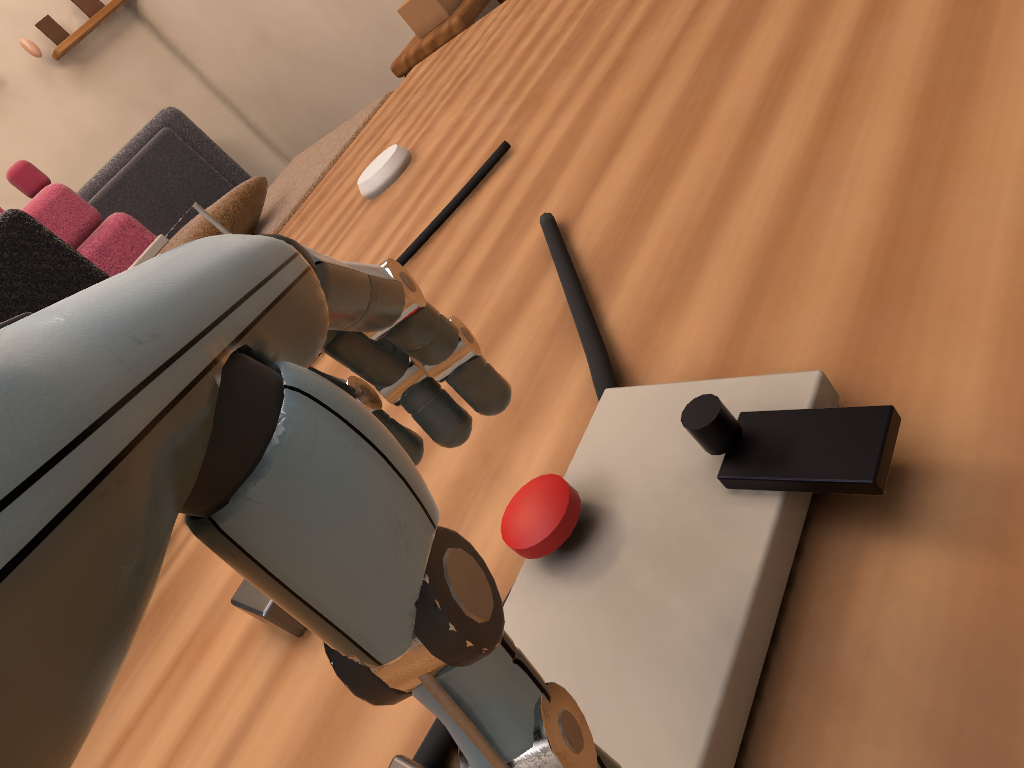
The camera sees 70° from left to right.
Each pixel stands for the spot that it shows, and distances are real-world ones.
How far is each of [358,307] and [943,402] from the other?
208 millimetres

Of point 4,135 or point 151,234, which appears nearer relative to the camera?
point 151,234

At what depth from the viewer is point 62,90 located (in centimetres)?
340.6

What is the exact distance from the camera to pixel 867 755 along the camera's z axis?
0.674ft

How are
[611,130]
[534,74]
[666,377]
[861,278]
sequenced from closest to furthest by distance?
[861,278] → [666,377] → [611,130] → [534,74]

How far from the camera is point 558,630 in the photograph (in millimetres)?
279

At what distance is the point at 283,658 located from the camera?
435mm

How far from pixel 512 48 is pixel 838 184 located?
2.720 feet

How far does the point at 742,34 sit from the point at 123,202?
3.268 metres

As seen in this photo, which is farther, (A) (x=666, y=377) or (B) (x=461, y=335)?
(A) (x=666, y=377)

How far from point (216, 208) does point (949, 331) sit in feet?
8.027

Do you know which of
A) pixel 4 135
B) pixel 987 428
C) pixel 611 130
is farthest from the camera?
pixel 4 135

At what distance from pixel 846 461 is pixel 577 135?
0.508m

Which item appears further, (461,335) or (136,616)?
(461,335)

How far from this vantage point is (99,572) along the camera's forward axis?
0.066 meters

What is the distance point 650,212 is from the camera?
488 millimetres

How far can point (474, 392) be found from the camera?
23.9 centimetres

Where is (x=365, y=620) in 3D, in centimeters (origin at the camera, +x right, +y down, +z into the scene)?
(-2.2, 3.6, 11.1)

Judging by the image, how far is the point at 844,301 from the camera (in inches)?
12.66

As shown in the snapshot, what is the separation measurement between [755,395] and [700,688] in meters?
0.116

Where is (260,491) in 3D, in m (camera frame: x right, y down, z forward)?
(-0.035, 0.015, 0.101)

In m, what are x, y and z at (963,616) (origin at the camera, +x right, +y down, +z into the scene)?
(0.130, 0.067, 0.212)

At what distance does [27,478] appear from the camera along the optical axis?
0.209 ft
